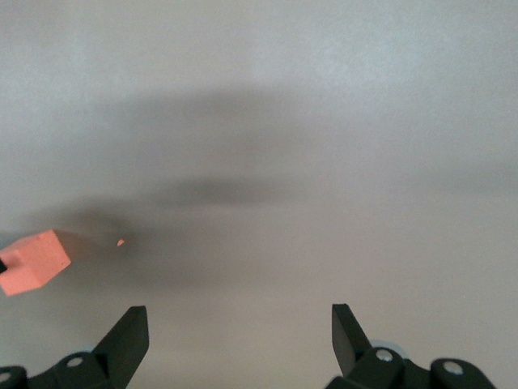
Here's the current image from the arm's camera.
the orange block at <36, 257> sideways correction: left 11.5 inches
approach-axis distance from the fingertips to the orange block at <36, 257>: 10.1 inches
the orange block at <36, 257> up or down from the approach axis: down
